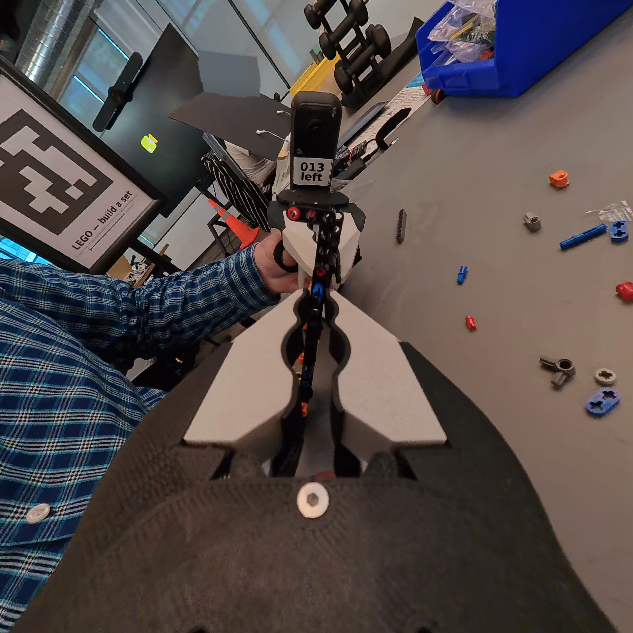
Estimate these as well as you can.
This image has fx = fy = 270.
Distance of the spot at pixel (75, 53) from the lens? (in centimeters)
=> Approx. 329 cm
please estimate depth for the spot at pixel (239, 215)
(in centimeters)
=> Approx. 432 cm
What's the depth of the spot at pixel (11, 482) in this frame? (in centimeters)
=> Approx. 18 cm
